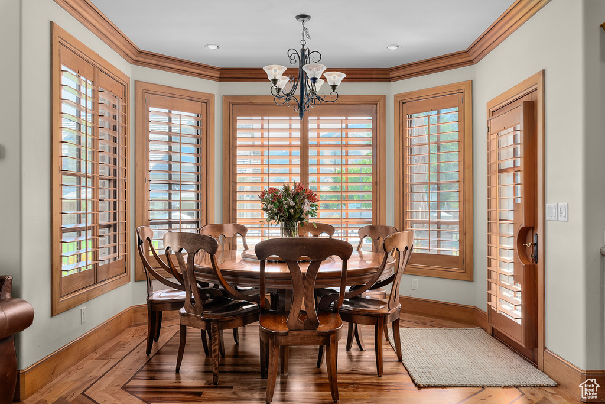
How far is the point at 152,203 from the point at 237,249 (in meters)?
1.04

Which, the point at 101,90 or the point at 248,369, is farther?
the point at 101,90

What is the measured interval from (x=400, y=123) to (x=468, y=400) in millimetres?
3063

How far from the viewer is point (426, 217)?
4.42 metres

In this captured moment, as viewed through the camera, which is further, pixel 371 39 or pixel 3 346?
pixel 371 39

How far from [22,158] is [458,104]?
12.8 feet

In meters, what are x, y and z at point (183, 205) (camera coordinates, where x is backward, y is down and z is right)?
(-4.45, 0.04, -1.31)

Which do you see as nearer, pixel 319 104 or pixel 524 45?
pixel 524 45

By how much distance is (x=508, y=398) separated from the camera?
250 centimetres

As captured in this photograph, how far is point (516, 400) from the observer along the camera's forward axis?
2.48 metres

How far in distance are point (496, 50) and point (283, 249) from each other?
290 cm

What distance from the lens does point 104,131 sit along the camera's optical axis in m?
3.58

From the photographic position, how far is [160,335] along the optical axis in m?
3.76

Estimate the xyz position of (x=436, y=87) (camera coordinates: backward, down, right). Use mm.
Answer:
(-4441, -1257, 1468)

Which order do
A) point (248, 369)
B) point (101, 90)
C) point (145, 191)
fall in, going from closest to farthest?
1. point (248, 369)
2. point (101, 90)
3. point (145, 191)

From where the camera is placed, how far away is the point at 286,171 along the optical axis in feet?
15.7

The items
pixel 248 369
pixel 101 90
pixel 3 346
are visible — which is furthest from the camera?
pixel 101 90

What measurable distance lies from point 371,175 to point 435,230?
0.96 meters

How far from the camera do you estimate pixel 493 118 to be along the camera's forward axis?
12.0 feet

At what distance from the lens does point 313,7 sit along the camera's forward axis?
324 centimetres

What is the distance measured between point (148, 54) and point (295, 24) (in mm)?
1689

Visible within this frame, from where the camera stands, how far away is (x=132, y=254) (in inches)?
164

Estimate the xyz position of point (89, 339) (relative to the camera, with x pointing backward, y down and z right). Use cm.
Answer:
(-329, 111, -173)
